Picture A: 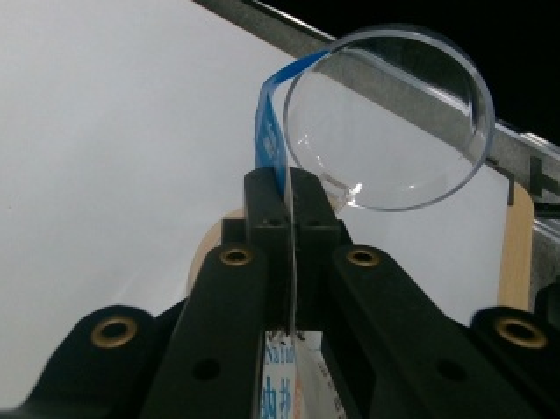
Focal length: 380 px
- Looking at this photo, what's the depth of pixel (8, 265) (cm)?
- 21.9 centimeters
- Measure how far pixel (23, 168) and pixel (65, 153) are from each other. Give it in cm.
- 2.9 centimeters
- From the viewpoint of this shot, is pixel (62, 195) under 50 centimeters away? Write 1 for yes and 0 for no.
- 1
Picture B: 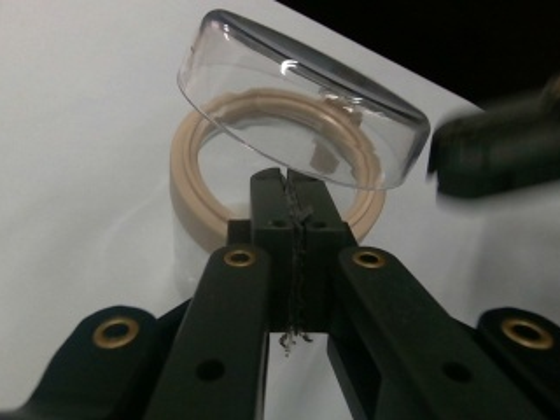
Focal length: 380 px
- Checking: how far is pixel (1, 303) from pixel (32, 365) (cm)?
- 3.6 centimeters
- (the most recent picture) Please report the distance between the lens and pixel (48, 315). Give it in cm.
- 17.8 centimeters
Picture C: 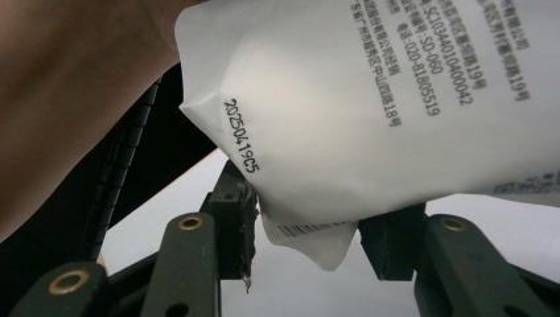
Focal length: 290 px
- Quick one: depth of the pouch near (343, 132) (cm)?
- 8.3 centimeters
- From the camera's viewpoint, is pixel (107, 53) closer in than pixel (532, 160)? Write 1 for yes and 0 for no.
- 0
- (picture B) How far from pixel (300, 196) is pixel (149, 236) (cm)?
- 13.6 centimeters
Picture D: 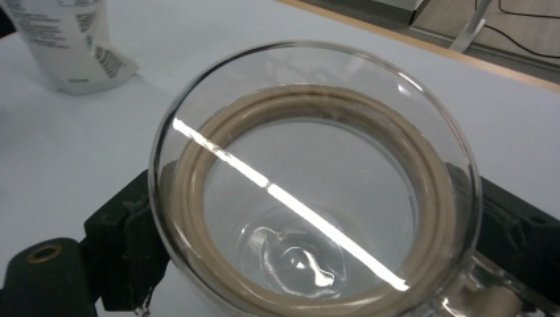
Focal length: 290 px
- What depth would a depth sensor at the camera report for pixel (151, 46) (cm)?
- 34.6 centimeters
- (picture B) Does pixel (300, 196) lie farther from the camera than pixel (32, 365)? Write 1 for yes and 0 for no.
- 0
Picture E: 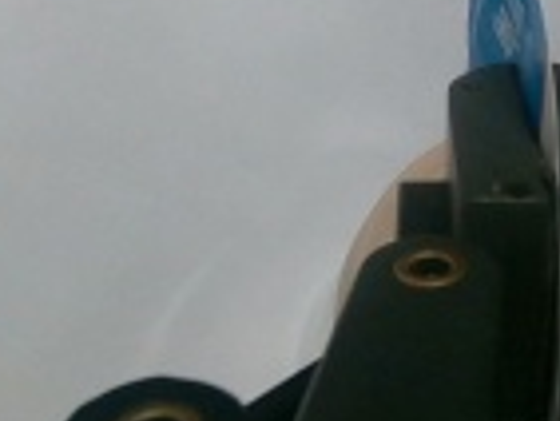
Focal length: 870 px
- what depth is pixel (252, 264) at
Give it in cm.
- 25.1 centimeters
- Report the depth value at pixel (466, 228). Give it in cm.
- 8.6 centimeters
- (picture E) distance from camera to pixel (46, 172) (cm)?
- 25.5 centimeters
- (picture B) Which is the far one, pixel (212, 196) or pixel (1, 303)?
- pixel (1, 303)
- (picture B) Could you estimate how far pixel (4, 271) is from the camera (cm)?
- 18.5 centimeters
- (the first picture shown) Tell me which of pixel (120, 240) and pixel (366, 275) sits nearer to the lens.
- pixel (366, 275)
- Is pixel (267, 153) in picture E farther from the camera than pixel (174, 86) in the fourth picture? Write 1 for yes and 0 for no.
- 0
